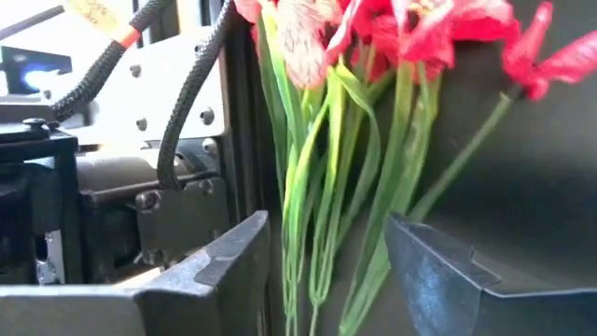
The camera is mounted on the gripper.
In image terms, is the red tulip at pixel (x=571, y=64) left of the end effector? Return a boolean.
False

